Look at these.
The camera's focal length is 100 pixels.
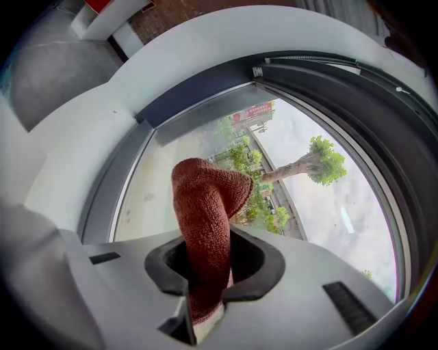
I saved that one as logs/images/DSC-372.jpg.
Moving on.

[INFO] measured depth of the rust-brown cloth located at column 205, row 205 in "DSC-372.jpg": 0.073 metres
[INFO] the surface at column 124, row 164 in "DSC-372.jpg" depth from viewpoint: 0.296 metres
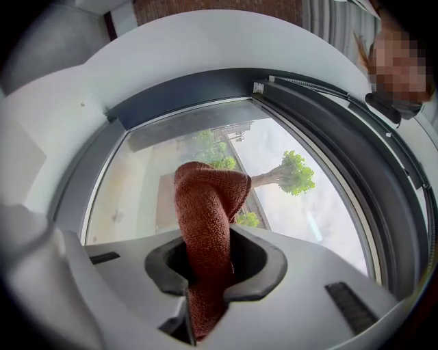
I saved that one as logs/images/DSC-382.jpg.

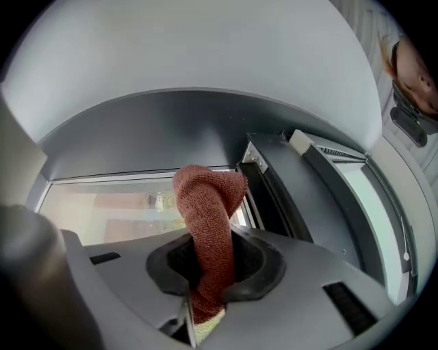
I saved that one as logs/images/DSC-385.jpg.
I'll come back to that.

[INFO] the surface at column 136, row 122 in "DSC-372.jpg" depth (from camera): 0.430 metres
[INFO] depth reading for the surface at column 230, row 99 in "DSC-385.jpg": 0.106 metres
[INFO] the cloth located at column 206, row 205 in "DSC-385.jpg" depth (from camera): 0.078 metres
